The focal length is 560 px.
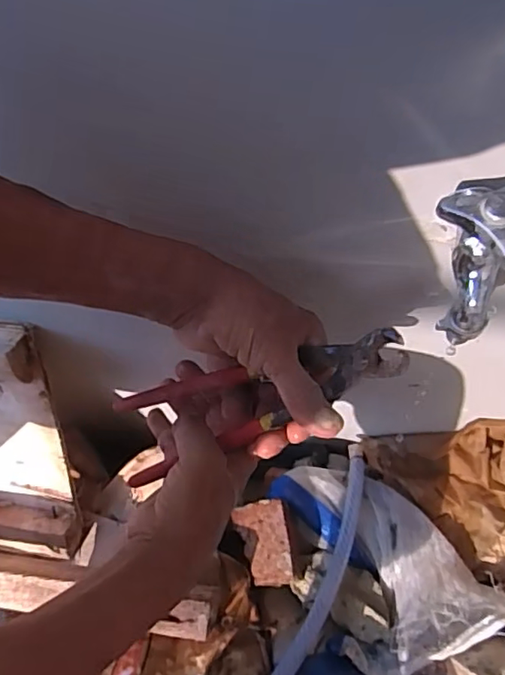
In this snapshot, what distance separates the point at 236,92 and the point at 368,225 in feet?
0.394

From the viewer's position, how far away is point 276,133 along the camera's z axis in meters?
0.327

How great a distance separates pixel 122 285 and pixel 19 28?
140 millimetres

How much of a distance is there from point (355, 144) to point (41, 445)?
51.5 cm

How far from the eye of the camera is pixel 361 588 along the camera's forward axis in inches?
25.12

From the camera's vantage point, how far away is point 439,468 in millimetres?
666

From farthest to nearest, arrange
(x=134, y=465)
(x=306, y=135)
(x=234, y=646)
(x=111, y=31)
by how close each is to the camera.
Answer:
(x=134, y=465) → (x=234, y=646) → (x=306, y=135) → (x=111, y=31)

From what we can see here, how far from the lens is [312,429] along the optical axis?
13.40 inches

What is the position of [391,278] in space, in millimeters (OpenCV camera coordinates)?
(103, -43, 419)

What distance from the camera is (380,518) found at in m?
0.679

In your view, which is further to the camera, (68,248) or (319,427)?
(319,427)

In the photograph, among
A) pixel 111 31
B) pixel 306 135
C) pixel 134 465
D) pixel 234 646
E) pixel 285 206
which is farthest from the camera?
pixel 134 465

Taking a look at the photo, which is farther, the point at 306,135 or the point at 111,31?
the point at 306,135

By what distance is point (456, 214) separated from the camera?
0.288m

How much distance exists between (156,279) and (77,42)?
130 millimetres

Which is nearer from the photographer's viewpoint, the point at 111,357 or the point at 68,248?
the point at 68,248

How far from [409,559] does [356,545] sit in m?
0.065

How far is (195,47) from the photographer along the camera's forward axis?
29.5cm

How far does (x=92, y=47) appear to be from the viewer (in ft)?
0.978

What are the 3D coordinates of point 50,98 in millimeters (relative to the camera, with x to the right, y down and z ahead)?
(-117, -138, 325)

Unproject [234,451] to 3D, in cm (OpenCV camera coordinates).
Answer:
(-1.2, 7.8, 38.4)

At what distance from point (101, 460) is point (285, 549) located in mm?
343

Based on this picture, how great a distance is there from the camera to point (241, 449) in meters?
0.384
